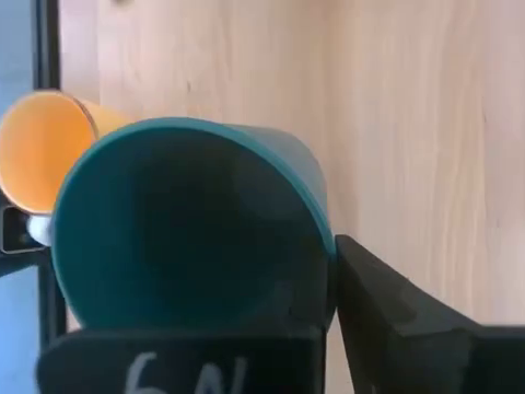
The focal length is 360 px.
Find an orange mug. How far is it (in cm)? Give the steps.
Pixel: (53, 125)
Edges: (3, 191), (82, 100)
Size in the image = sqrt((82 - 3)^2 + (191 - 100)^2) = 121 px
Real size ≈ 8.5 cm
Distance from the camera = focal length * real size / size in the image = 360 * 8.5 / 121 = 25.3 cm
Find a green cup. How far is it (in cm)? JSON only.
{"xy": [190, 231], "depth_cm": 15.8}
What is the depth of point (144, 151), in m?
0.113
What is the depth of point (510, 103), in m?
0.277
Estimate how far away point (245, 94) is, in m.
0.317
